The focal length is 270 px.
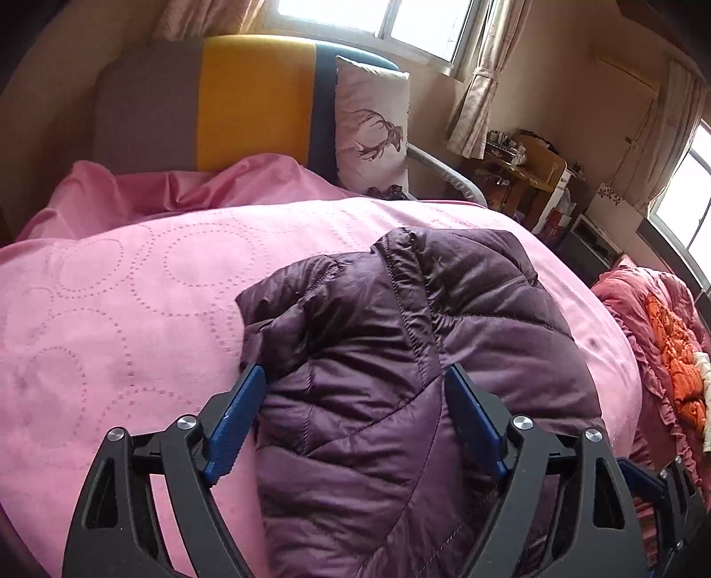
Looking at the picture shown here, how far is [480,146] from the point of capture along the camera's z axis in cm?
131.1

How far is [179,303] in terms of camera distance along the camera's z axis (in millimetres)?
187

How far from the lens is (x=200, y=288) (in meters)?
0.204

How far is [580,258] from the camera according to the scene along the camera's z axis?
72.95 inches

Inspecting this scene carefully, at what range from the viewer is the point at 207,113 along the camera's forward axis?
24.13 inches

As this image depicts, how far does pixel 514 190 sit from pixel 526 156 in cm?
52.8

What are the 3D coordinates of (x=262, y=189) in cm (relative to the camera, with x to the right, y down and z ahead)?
(-25.6, -29.9, 69.4)

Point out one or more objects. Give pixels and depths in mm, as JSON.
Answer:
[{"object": "purple jacket", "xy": [400, 356], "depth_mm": 131}]

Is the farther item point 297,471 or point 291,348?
point 291,348

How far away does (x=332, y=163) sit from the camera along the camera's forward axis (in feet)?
2.926

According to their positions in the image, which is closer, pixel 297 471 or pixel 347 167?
pixel 297 471

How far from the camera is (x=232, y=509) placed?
10.3 centimetres

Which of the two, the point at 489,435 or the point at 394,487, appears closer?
the point at 489,435

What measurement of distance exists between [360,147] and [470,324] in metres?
0.861

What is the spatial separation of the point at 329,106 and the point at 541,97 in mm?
1994

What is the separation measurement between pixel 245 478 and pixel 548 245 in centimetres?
260.7

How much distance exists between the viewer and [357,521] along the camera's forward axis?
8.8 cm

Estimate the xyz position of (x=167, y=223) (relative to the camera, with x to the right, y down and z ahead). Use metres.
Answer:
(-0.214, -0.084, 0.253)
